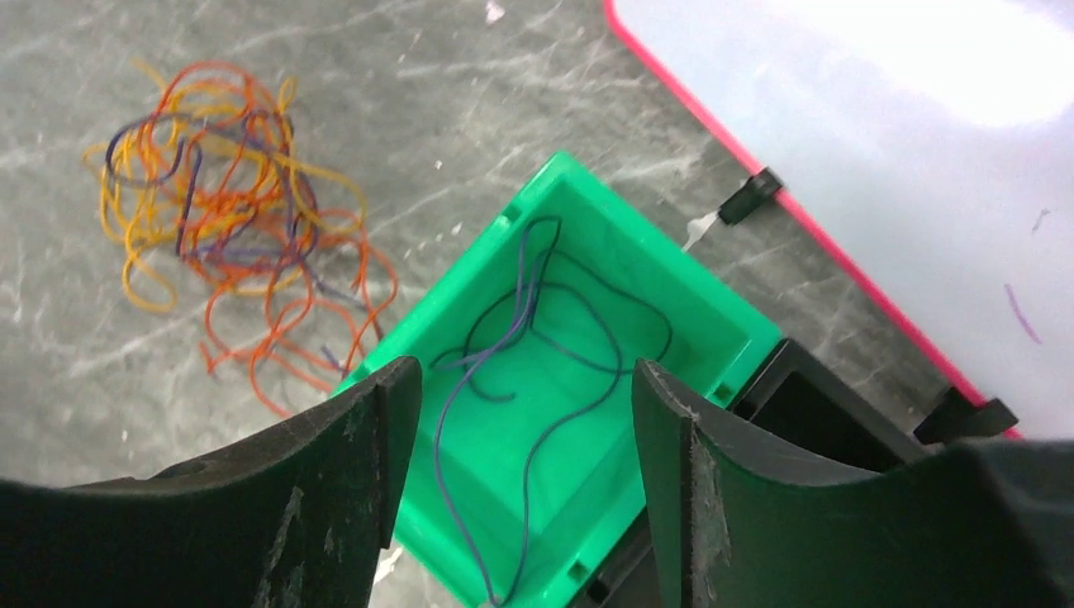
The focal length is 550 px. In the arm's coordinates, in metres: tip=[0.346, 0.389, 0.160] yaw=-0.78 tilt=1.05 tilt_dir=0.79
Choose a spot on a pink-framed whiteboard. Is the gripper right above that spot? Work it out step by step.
Pink-framed whiteboard: at (897, 100)
Going straight down, the gripper lands at: (537, 386)
Offset right in the picture ≈ 0.164 m
Offset up in the picture ≈ 0.126 m
Picture right, in the arm's axes = (cos(yaw), sin(yaw)) = (cos(-0.78), sin(-0.78)) = (0.711, -0.703)
Picture up, in the arm's axes = (-sin(yaw), cos(yaw)) = (0.703, 0.711)
Move = offset right · picture right + offset up · picture up = 0.164 · (0.711, -0.703) + 0.126 · (0.703, 0.711) = (0.205, -0.026) m
Target = tip + move = (0.346, 0.389) + (0.205, -0.026) = (0.551, 0.363) m
Length of the move = √(0.205² + (-0.026)²) = 0.207 m
Lined up (within 0.02 m)? 0.207 ≥ 0.02, so no
